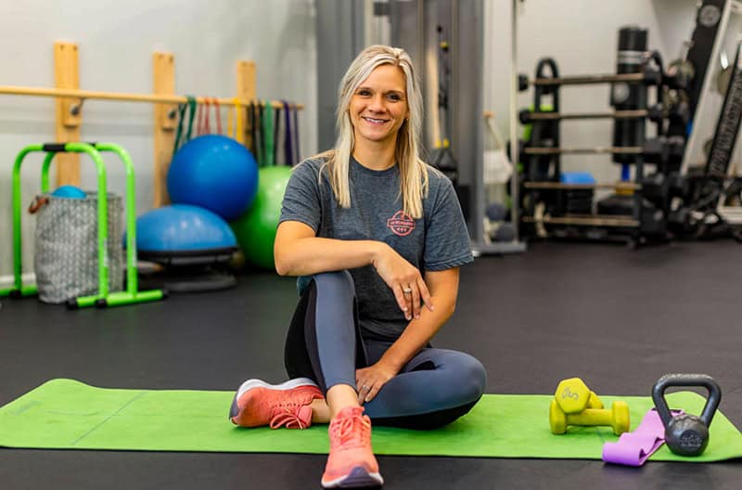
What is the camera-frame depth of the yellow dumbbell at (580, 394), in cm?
201.6
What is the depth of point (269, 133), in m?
5.50
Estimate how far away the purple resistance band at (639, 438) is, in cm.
189.5
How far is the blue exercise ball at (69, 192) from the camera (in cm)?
416.0
